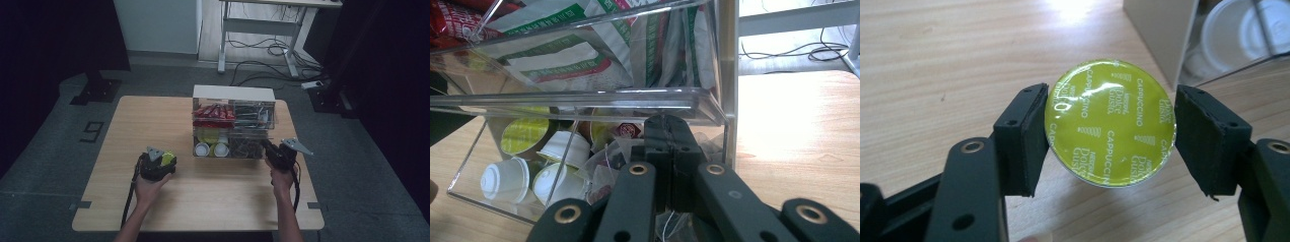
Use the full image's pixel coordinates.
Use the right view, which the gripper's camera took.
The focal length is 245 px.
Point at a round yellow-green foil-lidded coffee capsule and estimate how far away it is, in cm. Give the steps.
Position in the image: (1110, 123)
Edge pixels: (1045, 123), (1174, 123)
Span in the image = 1174 - 1045 = 129 px
True span: about 4.7 cm
Depth = focal length * true span / span in the image = 245 * 4.7 / 129 = 8.9 cm
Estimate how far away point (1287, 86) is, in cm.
21.5
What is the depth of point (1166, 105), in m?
0.091
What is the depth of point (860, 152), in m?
0.159
